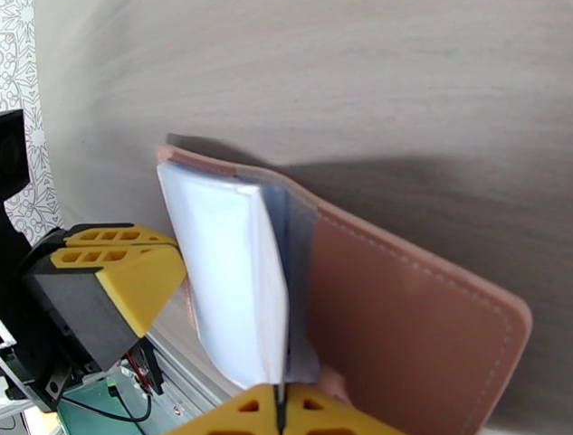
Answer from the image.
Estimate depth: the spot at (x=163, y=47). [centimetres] 14.5
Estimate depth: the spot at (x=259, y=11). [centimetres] 10.0
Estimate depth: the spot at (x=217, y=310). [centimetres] 14.8
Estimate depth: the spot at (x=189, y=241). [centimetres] 14.8
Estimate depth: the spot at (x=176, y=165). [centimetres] 14.5
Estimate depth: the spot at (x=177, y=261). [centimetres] 16.3
